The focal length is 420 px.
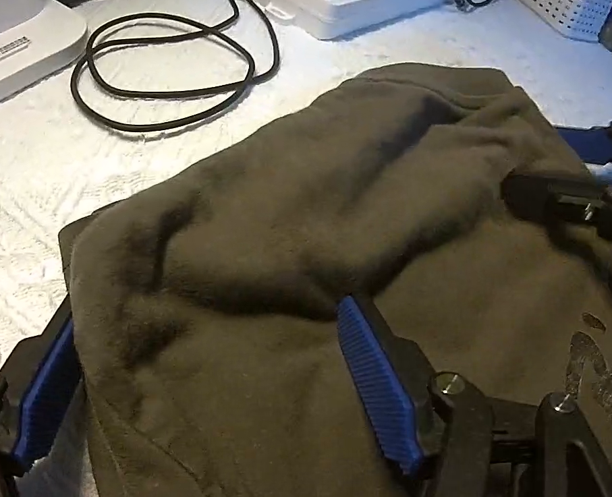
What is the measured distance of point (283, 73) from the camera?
0.201 m

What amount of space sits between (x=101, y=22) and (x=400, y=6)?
0.666ft

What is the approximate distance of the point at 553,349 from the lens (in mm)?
126

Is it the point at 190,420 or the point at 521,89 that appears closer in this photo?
the point at 190,420

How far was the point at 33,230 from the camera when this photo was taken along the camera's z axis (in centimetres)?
12.2

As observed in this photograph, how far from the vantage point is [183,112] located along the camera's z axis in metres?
0.169

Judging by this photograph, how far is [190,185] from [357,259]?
0.179 feet

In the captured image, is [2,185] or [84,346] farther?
[2,185]

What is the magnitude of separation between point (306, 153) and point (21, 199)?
4.19 inches

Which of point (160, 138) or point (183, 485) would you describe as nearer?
point (183, 485)

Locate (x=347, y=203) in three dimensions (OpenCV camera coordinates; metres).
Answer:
(0.014, -0.014, 0.135)

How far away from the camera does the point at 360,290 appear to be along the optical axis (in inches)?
4.95

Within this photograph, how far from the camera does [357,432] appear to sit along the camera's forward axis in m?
0.099

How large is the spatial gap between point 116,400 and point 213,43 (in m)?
0.188

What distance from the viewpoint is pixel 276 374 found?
0.349 feet

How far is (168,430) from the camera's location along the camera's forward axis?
3.41 inches

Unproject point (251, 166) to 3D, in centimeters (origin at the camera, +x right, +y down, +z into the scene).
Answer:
(-1.7, -2.6, 13.1)

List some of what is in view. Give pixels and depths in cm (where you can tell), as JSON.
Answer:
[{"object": "dark olive garment", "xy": [324, 259], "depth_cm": 12.0}, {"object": "coiled black cable", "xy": [169, 70]}]
